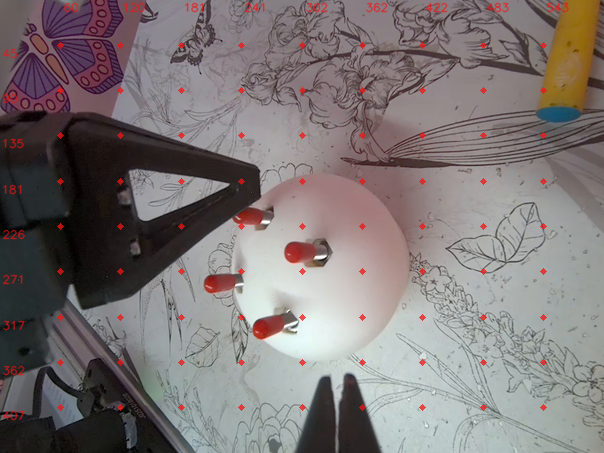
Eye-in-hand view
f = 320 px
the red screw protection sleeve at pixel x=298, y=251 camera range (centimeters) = 15
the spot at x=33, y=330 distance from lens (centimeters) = 11
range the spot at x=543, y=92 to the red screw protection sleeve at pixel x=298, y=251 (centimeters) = 19
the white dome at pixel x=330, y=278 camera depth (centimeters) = 17
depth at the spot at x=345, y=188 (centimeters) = 20
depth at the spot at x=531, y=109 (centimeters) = 21
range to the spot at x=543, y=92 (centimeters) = 19
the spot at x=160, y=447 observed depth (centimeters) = 39
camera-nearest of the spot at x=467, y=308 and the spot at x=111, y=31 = spot at x=467, y=308
